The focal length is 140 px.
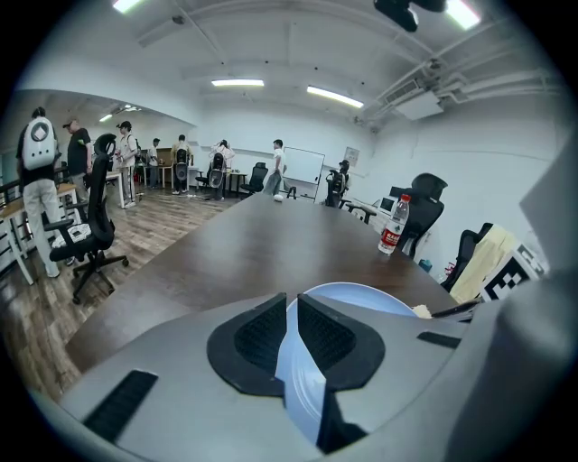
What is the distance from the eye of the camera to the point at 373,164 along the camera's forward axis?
3446 millimetres

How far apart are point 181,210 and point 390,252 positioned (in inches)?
117.70

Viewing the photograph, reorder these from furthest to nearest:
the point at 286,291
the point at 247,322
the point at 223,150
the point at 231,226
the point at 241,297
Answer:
1. the point at 223,150
2. the point at 231,226
3. the point at 286,291
4. the point at 241,297
5. the point at 247,322

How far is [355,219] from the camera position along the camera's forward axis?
0.856m

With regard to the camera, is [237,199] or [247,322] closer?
[247,322]

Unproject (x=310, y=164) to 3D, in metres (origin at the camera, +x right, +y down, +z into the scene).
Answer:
(0.537, -1.803, 3.591)

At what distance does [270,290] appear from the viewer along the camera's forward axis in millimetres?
232

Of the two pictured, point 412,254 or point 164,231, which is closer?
point 412,254

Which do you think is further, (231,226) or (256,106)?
(256,106)

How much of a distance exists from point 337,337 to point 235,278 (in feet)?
0.732

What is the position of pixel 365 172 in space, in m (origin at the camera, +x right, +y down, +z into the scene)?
(2.292, -1.738, 3.739)

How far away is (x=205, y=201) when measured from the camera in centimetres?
287.0

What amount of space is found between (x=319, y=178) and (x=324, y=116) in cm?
180.2

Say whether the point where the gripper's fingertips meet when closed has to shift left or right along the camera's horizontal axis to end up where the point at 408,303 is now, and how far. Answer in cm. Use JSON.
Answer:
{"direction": "right", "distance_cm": 25.9}

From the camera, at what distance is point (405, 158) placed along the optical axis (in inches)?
89.28

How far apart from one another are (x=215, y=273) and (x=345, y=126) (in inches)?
180.99

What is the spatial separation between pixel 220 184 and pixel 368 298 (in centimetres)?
363.7

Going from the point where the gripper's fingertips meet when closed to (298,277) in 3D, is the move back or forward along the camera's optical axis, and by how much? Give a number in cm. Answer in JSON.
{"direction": "forward", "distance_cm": 16.7}

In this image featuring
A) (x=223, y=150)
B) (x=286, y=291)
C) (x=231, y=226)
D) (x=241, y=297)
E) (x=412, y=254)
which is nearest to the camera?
(x=241, y=297)

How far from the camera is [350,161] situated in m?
3.621

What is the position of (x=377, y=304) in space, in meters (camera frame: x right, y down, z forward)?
(0.160, 0.140, 0.208)

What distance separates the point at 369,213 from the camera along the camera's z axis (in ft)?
3.760

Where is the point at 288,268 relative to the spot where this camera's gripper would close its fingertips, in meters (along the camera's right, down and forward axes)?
(-0.013, 0.036, 0.189)

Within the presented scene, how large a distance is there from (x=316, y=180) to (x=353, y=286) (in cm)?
385.2

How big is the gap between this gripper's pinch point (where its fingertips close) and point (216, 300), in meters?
0.159

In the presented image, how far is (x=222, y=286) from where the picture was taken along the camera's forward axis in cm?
21.5

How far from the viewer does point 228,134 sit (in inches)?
128.25
